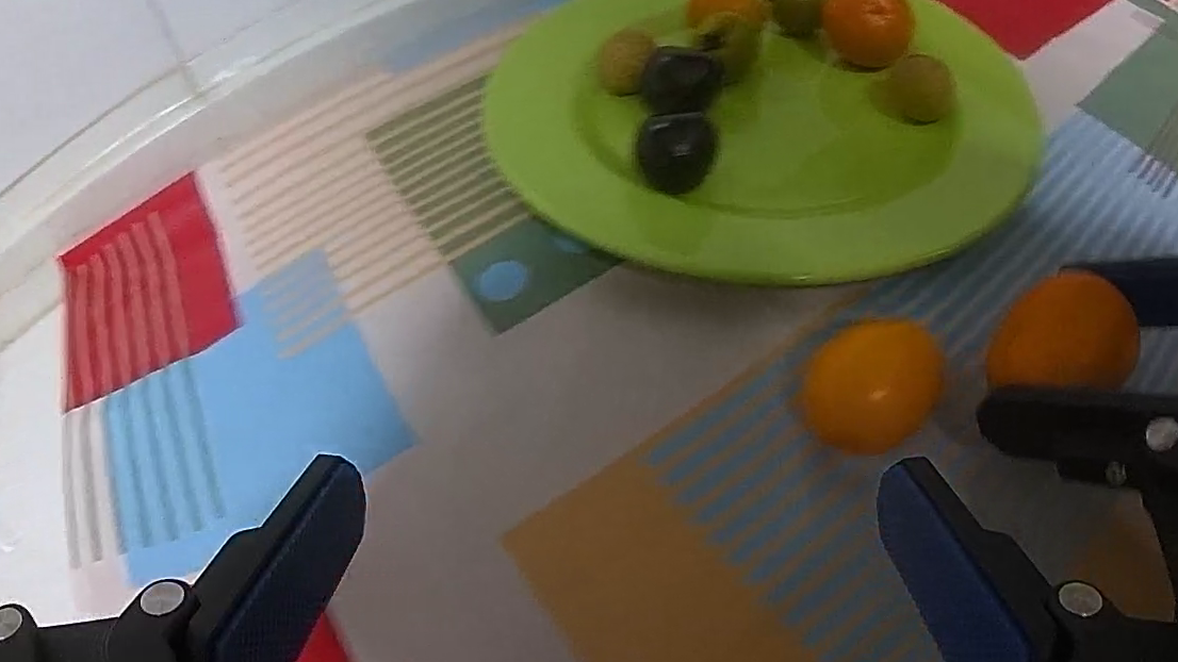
A curtain drawn sideways across the camera's view hides the orange at (874, 381) sooner than the dark fruit at (673, 145). Was it drawn from the left or right?
right
Does dragging the green plate at (821, 188) rightward take it away from the middle of the image?
yes
If the camera were centred on the orange at (874, 381) and should pan to centre the dark fruit at (673, 145), which pan direction would be an error, right or left?
right
